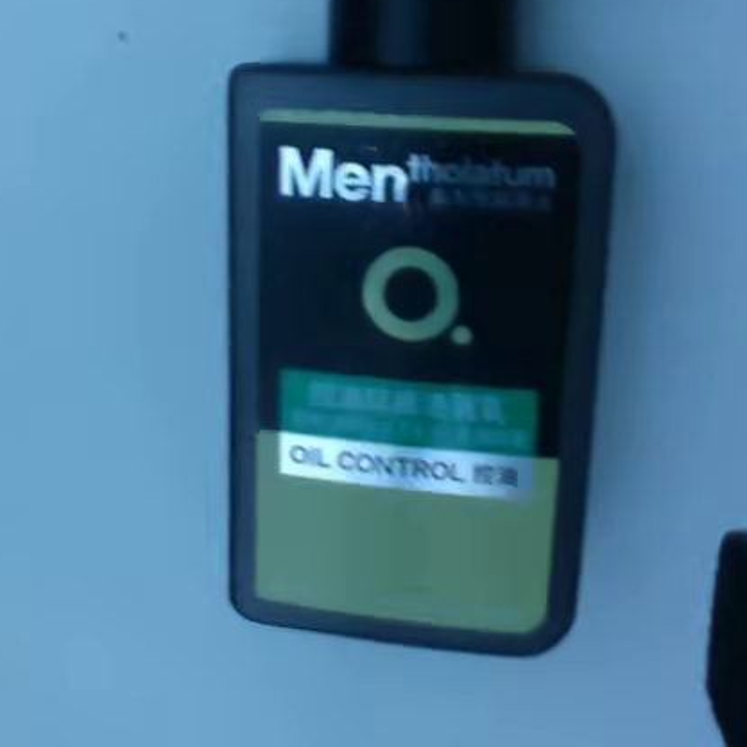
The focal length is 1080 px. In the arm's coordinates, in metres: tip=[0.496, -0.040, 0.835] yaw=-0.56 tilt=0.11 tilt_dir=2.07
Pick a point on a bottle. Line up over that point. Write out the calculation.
Bottle: pixel (414, 353)
Spot straight below the gripper: (318, 379)
Error right in the picture: about 0.015 m
Error up in the picture: about 0.006 m
Picture right, in the arm's axes = (cos(yaw), sin(yaw)) = (cos(-0.56), sin(-0.56)) = (0.847, -0.531)
Picture up, in the arm's axes = (-sin(yaw), cos(yaw)) = (0.531, 0.847)
Move = error right * picture right + error up * picture up = 0.015 * (0.847, -0.531) + 0.006 * (0.531, 0.847) = (0.016, -0.003) m
Target = tip + move = (0.496, -0.040) + (0.016, -0.003) = (0.512, -0.043) m
Length of the move = sqrt(0.016^2 + (-0.003)^2) = 0.016 m
Lined up before the move (within 0.02 m)? 0.016 < 0.02, so yes
